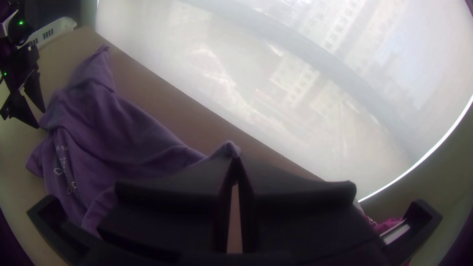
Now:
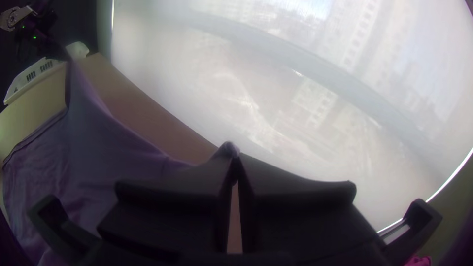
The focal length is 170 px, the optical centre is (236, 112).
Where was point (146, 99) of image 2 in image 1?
[135, 64]
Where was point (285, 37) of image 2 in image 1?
[267, 12]
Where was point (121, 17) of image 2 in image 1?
out of view
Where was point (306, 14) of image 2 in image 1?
out of view
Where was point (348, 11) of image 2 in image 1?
out of view
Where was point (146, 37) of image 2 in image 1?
[133, 9]
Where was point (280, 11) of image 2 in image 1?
out of view
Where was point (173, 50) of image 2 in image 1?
[160, 22]
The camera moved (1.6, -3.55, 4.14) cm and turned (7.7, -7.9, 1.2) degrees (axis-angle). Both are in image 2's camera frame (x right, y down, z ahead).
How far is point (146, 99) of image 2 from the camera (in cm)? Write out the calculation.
In image 1: (135, 64)
Lens distortion: too large to triangulate
Depth by eye ~ 39.8 cm
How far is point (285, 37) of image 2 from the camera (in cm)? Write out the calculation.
In image 1: (267, 12)
Lens distortion: too large to triangulate
Depth by eye ~ 37.0 cm
